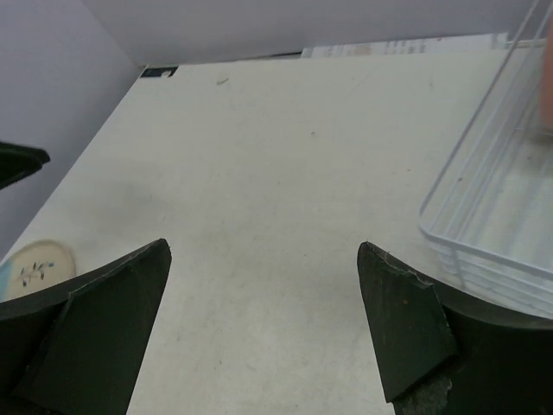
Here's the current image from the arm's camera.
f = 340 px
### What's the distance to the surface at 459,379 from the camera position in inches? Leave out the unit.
2.7

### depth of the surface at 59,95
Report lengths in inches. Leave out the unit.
27.9

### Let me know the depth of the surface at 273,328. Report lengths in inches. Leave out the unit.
14.6

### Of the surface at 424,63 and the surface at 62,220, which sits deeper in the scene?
surface at 62,220

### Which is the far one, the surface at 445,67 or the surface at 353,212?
surface at 445,67

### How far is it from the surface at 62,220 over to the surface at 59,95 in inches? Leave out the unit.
11.2

